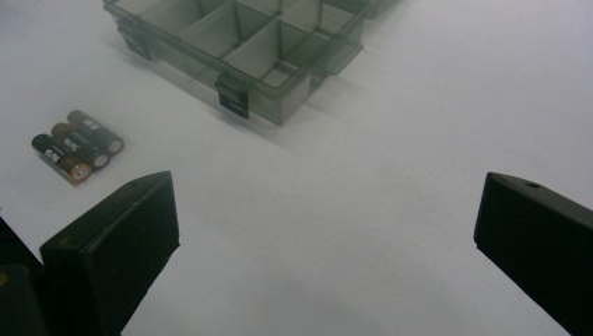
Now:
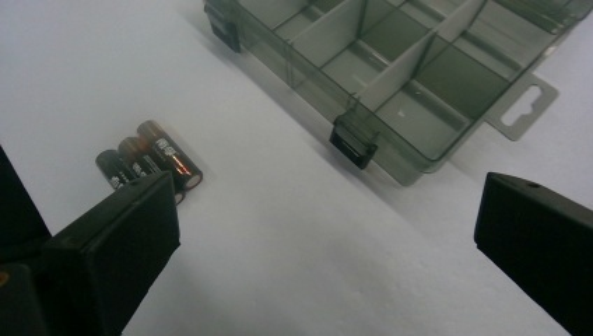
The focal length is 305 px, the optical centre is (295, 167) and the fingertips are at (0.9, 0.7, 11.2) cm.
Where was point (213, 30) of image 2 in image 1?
[128, 45]
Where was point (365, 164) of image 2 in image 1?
[247, 114]
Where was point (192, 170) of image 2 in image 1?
[113, 137]
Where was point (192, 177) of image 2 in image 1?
[113, 142]
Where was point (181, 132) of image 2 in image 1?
[104, 116]
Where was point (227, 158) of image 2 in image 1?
[144, 130]
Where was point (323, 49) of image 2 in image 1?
[212, 46]
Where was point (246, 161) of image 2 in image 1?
[159, 130]
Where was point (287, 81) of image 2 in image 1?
[190, 74]
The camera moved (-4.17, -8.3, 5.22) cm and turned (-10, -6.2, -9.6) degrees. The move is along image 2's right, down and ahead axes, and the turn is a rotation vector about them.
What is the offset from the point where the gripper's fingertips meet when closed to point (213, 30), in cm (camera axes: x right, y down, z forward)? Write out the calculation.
In image 1: (128, 45)
Lens distortion: small
Without the rotation = (128, 45) rotated by (10, 6.2, 9.6) degrees = (183, -39)
Shift in y = -39 - 30 = -69 px
Pixels from centre = -39 - 167 = -206 px
Depth = (focal length · move down - pixels from centre · move ahead) / shift = (305 · (-8.3) - (-206) · 5.22) / (-69) = (-2531.5 - (-1075.32)) / (-69) = -1456.18 / (-69) = 21.1 cm
Right of the camera = (x - centre x) · depth / focal length = (213 - 295) · 21.1 / 305 = -5.7 cm
Down from the camera = (y - centre y) · depth / focal length = (30 - 167) · 21.1 / 305 = -9.5 cm
From the fingertips = (right, down, depth) - fingertips = (-5.7, -9.5, 21.1) - (0.9, 0.7, 11.2) = (-6.6, -10.2, 9.9) cm
Between the fingers? no
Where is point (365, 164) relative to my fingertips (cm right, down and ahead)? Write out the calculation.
In image 1: (247, 114)
Lens distortion: small
Without the rotation = (247, 114) rotated by (10, 6.2, 9.6) degrees = (293, 53)
Shift in y = 53 - 164 = -111 px
Pixels from centre = 53 - 167 = -114 px
Depth = (focal length · move down - pixels from centre · move ahead) / shift = (305 · (-8.3) - (-114) · 5.22) / (-111) = (-2531.5 - (-595.08)) / (-111) = -1936.42 / (-111) = 17.4 cm
Right of the camera = (x - centre x) · depth / focal length = (365 - 295) · 17.4 / 305 = 4.0 cm
Down from the camera = (y - centre y) · depth / focal length = (164 - 167) · 17.4 / 305 = -0.2 cm
From the fingertips = (right, down, depth) - fingertips = (4.0, -0.2, 17.4) - (0.9, 0.7, 11.2) = (3.1, -0.9, 6.2) cm
Between the fingers? no
